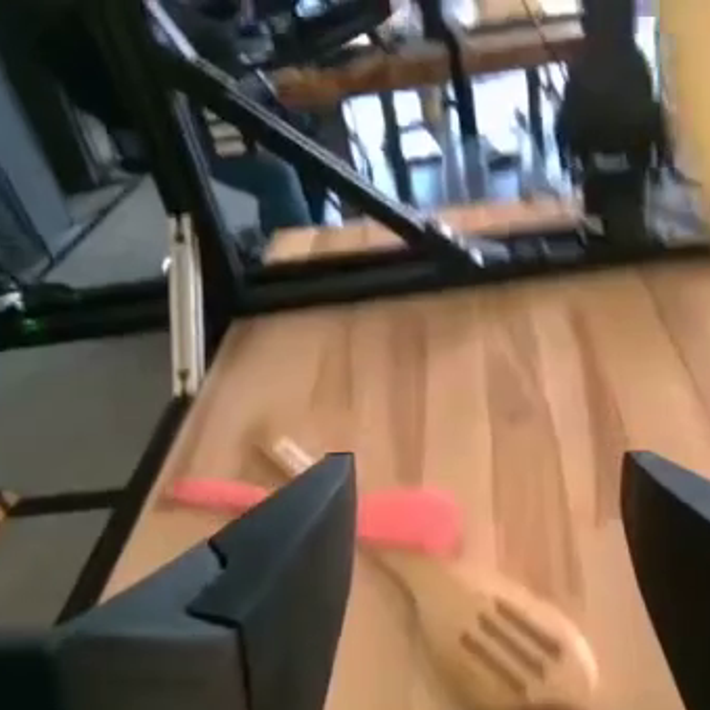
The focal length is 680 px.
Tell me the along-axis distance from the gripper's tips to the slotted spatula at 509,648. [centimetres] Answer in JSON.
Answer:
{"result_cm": 15.8}
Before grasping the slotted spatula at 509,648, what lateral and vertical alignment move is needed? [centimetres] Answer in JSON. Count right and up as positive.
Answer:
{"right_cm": 2.2, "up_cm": -17.8}
